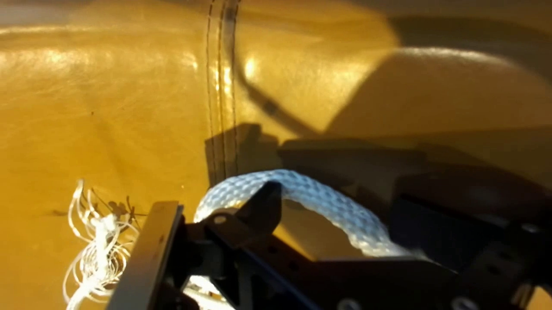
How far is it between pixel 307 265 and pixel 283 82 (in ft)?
0.284

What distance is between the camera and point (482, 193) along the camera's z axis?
14.8 centimetres

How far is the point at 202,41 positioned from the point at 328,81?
0.059 meters

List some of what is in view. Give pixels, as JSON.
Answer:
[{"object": "pale braided rope", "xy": [327, 203]}]

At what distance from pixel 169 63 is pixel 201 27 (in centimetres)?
2.3

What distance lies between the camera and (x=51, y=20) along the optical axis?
0.499 feet

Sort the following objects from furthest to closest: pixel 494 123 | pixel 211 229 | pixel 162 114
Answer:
pixel 162 114, pixel 494 123, pixel 211 229

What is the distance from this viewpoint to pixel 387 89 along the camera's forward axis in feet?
0.454

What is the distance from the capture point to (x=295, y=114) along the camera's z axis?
0.495ft

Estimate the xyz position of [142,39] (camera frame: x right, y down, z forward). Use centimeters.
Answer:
(-6.2, -5.4, 14.7)

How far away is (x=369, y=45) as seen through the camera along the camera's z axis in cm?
13.3

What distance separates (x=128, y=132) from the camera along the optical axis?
0.169 metres

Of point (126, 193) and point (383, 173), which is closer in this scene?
point (383, 173)

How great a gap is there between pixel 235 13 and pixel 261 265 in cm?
10.7

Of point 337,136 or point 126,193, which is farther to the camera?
point 126,193

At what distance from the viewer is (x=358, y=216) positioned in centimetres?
15.1

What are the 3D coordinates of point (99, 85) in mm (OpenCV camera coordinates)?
(-88, -35, 159)

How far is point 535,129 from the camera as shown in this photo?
13.2cm
